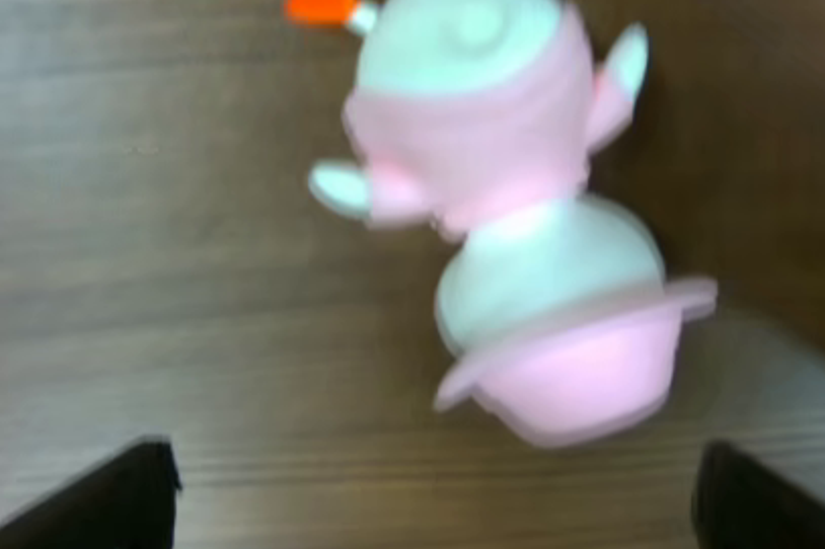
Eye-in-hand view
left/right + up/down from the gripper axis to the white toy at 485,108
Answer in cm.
right 0.9 / up 4.0
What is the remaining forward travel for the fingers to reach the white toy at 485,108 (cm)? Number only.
5.2
